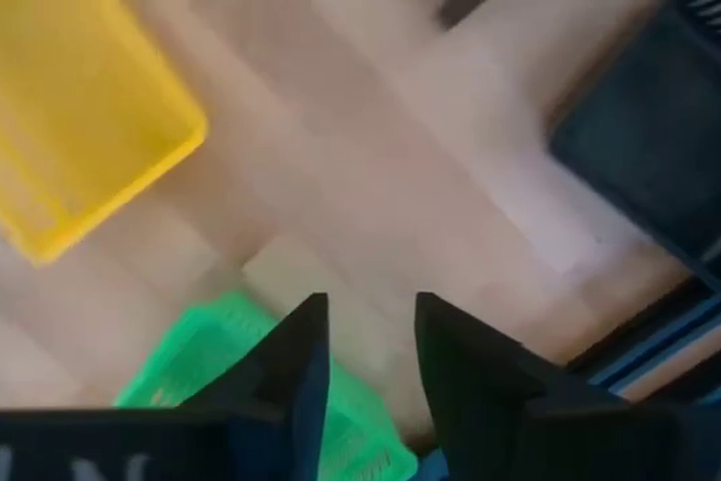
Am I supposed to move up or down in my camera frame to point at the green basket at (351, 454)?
Go down.

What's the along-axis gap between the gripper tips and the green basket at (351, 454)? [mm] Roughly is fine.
121 mm forward.

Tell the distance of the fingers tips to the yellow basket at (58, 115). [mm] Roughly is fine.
It's 242 mm.

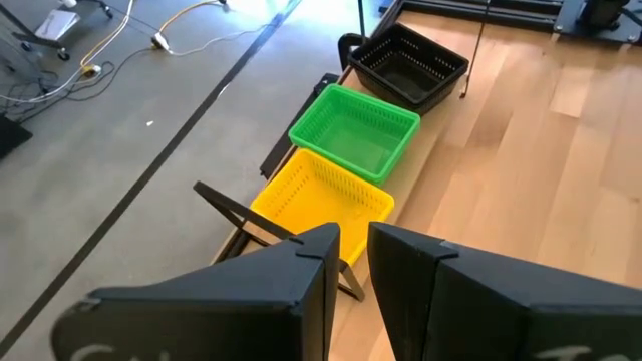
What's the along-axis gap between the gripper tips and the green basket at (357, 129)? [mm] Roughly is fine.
434 mm forward.

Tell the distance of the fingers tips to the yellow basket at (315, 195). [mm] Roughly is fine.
It's 401 mm.

